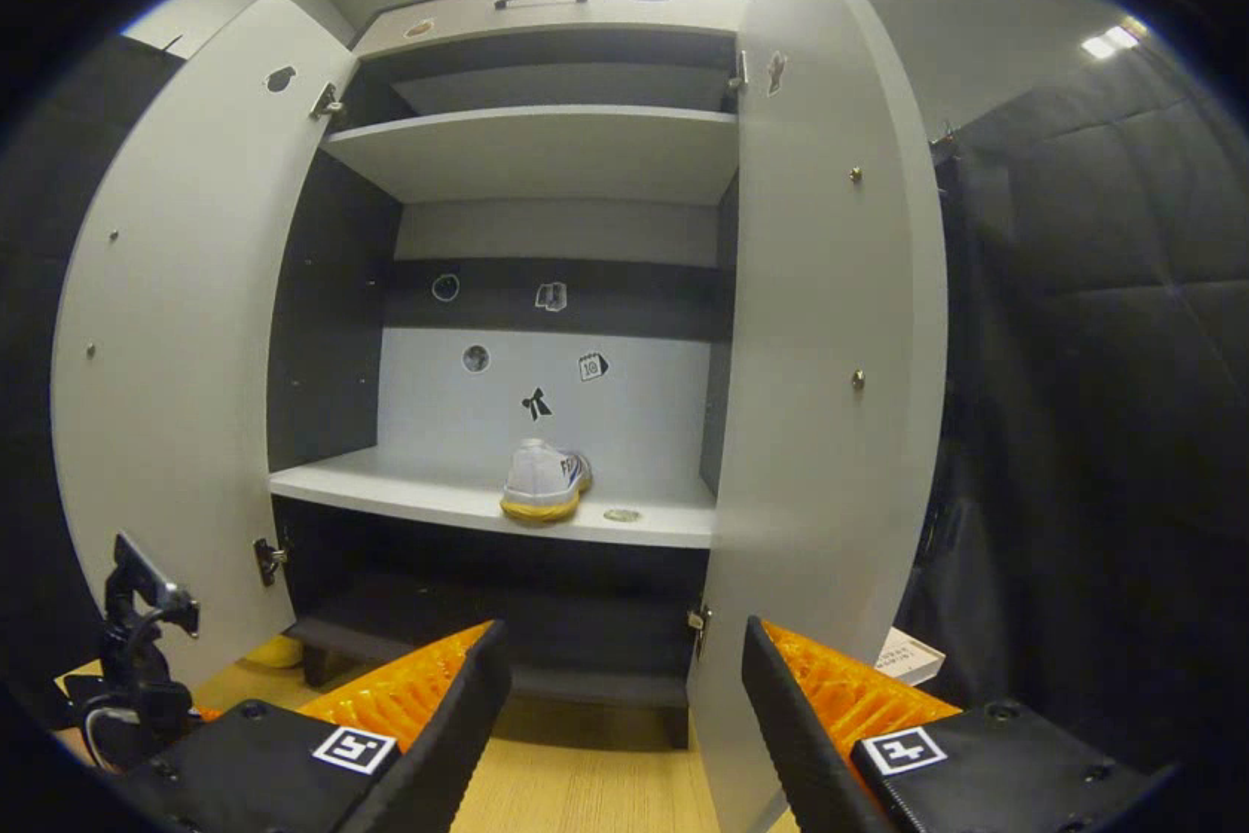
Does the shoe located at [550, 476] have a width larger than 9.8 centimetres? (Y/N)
N
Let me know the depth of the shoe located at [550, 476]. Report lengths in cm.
Looks like 38.4 centimetres.
